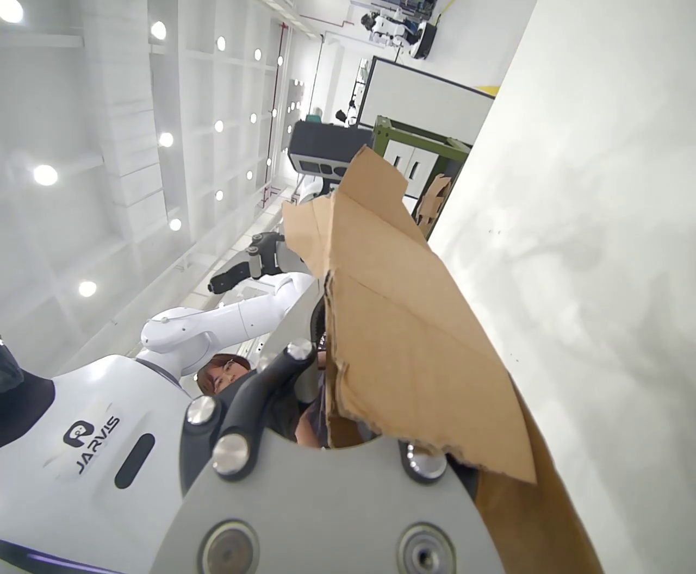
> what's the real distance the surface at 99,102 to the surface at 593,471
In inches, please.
Roughly 217.8 inches.
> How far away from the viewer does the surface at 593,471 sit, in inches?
I'd estimate 6.2 inches.
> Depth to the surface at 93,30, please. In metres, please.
I'd say 2.952 metres.
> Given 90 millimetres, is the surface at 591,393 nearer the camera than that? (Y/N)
N
